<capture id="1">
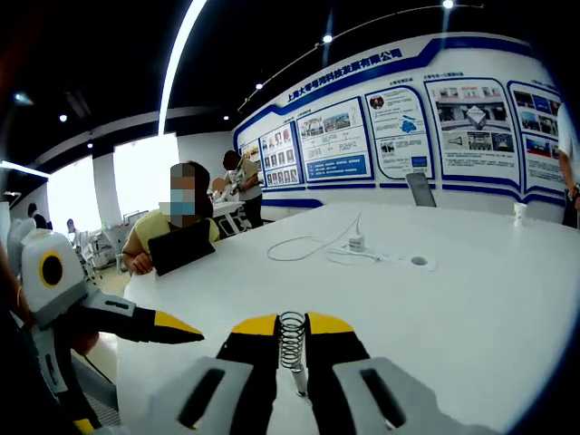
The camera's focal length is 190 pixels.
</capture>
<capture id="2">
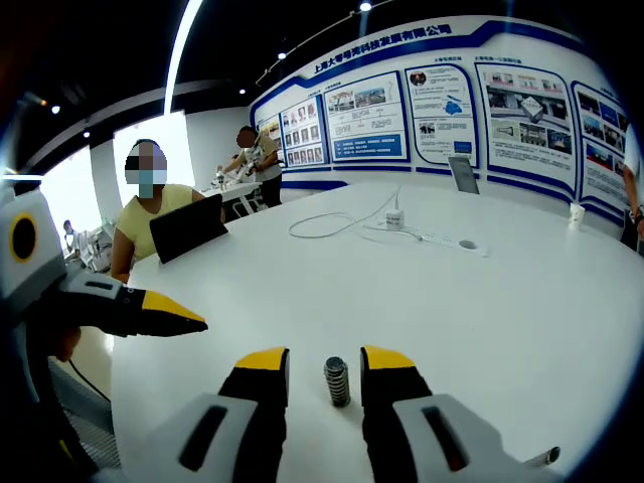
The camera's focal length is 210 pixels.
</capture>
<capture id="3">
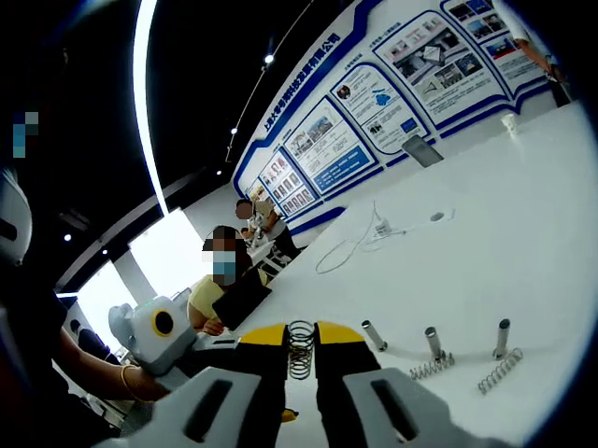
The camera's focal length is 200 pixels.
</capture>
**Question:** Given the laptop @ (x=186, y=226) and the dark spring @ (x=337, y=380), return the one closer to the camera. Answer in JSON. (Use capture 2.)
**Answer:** {"estimate": "dark spring"}

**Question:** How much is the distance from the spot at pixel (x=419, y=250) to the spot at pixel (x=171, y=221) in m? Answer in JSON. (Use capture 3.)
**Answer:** {"estimate_m": 4.79}

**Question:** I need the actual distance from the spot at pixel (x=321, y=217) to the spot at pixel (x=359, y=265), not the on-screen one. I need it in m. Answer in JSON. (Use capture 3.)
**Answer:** {"estimate_m": 2.98}

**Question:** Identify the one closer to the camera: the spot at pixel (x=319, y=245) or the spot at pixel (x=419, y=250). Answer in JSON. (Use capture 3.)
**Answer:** {"estimate": "spot at pixel (x=419, y=250)"}

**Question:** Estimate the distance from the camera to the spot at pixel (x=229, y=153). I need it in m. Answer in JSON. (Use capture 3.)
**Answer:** {"estimate_m": 3.92}

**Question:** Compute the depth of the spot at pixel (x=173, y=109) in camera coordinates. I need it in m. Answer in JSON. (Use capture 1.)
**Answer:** {"estimate_m": 2.83}

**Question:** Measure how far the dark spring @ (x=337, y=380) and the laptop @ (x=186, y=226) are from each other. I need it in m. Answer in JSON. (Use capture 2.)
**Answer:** {"estimate_m": 0.55}

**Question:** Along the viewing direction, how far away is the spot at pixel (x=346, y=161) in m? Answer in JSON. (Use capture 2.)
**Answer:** {"estimate_m": 2.66}

